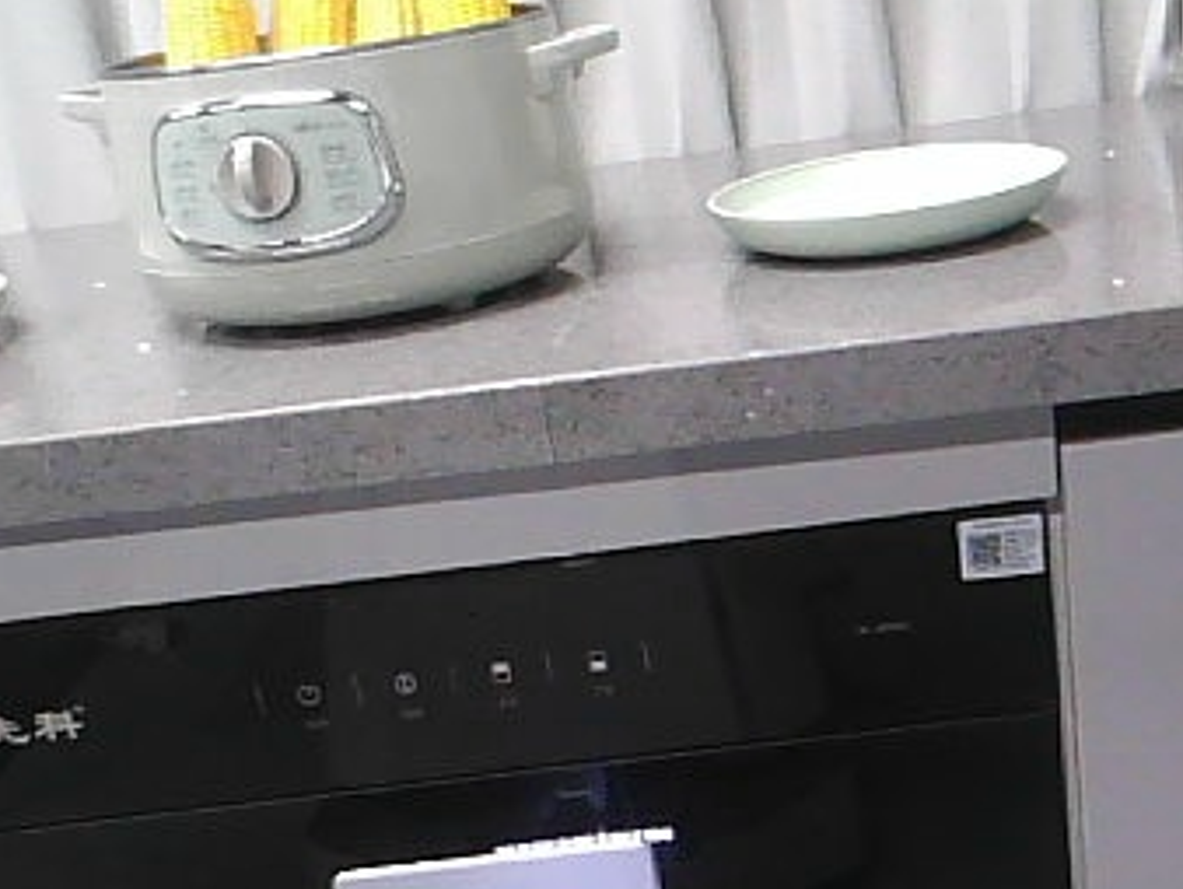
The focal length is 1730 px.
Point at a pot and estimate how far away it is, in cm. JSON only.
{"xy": [327, 183], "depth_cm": 83.2}
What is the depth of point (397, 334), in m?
0.875
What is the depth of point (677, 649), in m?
0.835
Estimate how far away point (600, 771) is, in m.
0.864
